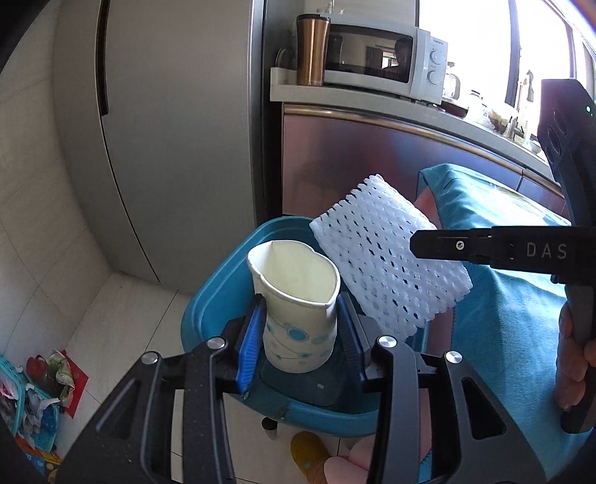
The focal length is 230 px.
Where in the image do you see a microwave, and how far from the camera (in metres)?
[376, 63], 0.503 metres

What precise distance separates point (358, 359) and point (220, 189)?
54.8 centimetres

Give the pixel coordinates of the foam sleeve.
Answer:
[387, 256]

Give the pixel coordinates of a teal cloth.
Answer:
[513,317]

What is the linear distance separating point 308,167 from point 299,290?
1.578 ft

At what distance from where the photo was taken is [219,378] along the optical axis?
0.064 meters

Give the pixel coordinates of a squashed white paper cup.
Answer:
(294,298)

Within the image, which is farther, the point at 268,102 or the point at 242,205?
the point at 242,205

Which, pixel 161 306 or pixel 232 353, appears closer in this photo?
pixel 232 353

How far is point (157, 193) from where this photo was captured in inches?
22.76

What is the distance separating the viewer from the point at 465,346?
0.117m

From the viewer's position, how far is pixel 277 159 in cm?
61.0

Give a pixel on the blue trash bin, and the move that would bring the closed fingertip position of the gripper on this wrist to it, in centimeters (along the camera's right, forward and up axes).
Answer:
[220,290], offset (-7.4, 7.0, -1.1)

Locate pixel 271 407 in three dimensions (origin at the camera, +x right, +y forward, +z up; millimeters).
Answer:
(-18, 115, -104)

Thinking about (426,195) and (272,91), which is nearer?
(426,195)

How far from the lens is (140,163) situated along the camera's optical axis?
518 mm

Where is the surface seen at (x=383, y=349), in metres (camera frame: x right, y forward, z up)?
(0.030, 0.073, -0.040)

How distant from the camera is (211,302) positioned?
189mm

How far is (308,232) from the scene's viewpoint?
26.0 cm

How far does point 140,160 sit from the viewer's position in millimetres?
511

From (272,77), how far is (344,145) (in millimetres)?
239

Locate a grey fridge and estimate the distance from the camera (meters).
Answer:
(178, 130), 0.449 meters

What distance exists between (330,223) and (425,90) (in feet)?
2.274
